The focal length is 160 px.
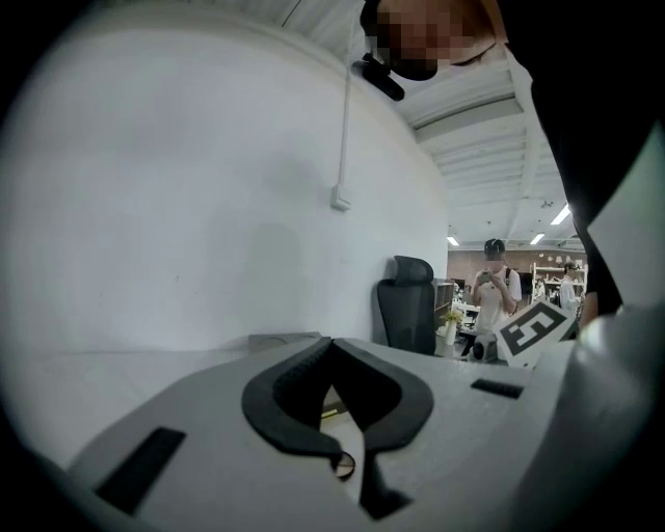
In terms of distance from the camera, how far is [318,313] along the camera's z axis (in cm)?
60.0

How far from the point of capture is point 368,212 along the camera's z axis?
0.776 metres

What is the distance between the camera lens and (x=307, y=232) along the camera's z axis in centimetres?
55.9

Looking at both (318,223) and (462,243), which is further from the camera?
(462,243)

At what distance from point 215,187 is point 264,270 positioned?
0.289 metres

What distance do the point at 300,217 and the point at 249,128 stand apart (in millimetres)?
370

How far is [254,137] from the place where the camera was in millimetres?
410

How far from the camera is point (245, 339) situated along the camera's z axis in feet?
1.406

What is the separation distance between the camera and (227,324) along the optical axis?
0.397m

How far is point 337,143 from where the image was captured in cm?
63.4

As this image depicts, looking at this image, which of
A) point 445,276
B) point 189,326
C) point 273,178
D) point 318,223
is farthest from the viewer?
point 445,276

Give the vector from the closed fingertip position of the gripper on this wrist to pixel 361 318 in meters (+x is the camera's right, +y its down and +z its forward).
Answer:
(0.142, 0.220, 0.657)

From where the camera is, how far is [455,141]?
1.349 meters

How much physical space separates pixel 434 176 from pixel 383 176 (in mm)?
1496

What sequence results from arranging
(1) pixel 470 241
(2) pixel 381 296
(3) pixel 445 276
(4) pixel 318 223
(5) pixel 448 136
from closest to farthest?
(4) pixel 318 223, (2) pixel 381 296, (5) pixel 448 136, (3) pixel 445 276, (1) pixel 470 241

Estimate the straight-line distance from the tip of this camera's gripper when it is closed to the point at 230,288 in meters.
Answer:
0.422

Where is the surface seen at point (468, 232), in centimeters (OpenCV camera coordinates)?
(469.4, -112.9, 433.9)

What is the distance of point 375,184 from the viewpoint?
0.816 m

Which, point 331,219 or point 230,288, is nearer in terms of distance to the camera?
point 230,288

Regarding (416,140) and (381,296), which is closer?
(381,296)

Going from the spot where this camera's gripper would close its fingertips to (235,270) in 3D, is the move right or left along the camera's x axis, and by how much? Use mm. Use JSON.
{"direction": "left", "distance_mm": 287}

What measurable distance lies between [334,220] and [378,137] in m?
0.771

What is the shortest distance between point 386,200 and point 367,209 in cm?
21.3

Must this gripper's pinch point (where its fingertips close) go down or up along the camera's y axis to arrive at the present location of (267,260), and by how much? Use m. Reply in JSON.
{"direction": "up", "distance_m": 0.068}

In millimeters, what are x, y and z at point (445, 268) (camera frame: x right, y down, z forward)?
(1580, 51, 1904)

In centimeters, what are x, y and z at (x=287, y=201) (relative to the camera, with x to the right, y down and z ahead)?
(-15.2, -22.0, 50.5)

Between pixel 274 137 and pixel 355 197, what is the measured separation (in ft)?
1.427
